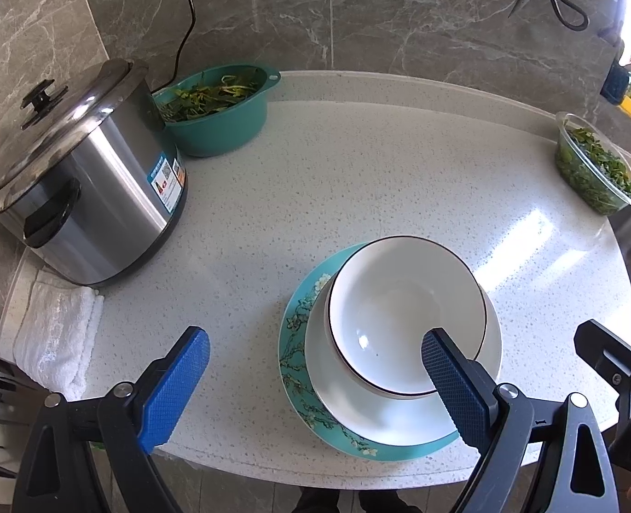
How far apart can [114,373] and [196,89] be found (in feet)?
1.82

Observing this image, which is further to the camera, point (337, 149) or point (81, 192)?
point (337, 149)

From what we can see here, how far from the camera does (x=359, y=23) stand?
467 millimetres

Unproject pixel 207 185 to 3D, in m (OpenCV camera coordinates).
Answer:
(-0.195, -0.129, 0.477)

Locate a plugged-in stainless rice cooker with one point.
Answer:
(79, 178)

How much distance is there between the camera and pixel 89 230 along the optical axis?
0.891 feet

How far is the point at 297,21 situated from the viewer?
473 mm

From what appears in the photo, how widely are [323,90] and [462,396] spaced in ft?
2.22

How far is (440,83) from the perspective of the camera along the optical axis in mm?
545

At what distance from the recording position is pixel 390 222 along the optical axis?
0.41m

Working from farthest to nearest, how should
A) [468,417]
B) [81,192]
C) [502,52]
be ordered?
[502,52] > [81,192] > [468,417]

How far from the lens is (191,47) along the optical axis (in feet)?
1.64

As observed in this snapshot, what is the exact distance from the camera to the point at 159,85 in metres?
0.57

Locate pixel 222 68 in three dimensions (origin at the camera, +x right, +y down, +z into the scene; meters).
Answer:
(-0.219, -0.443, 0.534)

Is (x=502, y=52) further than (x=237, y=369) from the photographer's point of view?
Yes

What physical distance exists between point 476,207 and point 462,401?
43.4cm

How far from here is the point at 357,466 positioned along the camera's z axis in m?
0.25

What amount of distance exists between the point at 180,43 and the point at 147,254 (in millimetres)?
530
